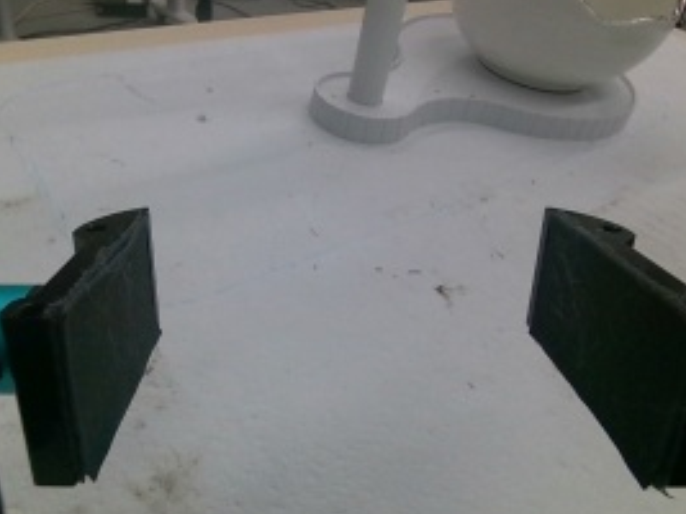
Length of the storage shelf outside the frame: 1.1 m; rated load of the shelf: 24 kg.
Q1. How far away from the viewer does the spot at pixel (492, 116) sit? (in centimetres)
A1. 34.3

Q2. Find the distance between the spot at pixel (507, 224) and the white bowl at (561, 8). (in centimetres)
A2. 13.2

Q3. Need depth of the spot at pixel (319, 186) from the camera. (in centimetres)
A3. 26.5

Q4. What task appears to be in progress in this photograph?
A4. The gripper appears to be positioned over a work surface near a white bowl, although the exact task is not clear.

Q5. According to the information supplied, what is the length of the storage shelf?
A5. The storage shelf is stated to be 1.1 m long.

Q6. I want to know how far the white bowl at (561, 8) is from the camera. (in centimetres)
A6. 30.9

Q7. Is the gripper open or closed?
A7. The gripper is open.

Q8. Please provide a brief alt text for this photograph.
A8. White bowl on a curved base beyond gripper jaws

